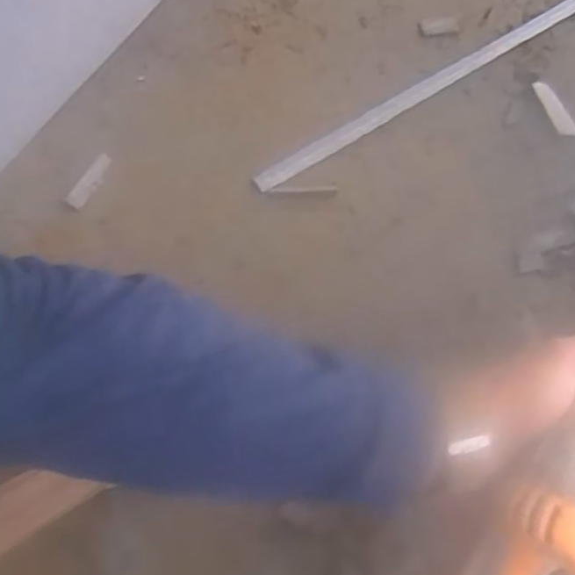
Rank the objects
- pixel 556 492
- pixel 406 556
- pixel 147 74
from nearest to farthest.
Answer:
pixel 556 492 → pixel 406 556 → pixel 147 74

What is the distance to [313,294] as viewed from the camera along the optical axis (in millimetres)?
626

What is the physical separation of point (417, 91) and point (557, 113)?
0.160m

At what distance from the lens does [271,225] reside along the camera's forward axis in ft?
2.102

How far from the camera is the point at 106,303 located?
0.966 ft

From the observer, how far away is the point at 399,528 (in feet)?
1.753

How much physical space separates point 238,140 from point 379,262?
19.4 cm

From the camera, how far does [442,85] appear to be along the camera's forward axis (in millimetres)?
730

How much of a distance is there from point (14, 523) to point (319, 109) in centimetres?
49.0

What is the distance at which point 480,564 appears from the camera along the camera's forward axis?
1.174ft

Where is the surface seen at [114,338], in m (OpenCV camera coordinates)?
(-0.076, 0.020, 0.290)

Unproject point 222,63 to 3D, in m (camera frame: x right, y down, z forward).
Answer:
(-0.074, -0.258, 0.714)

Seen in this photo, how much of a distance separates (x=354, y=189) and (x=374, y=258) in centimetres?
7.7

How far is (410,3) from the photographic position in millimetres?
780

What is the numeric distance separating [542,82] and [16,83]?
0.588 meters

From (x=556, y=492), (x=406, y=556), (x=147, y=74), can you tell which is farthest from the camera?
(x=147, y=74)

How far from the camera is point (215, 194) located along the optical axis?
0.645m

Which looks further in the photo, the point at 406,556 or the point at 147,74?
the point at 147,74

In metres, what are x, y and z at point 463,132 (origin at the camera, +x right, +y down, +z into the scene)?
(0.194, -0.178, 0.731)

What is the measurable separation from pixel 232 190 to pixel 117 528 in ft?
1.024

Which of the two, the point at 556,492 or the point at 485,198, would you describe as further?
the point at 485,198

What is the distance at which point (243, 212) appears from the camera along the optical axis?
64.2 centimetres
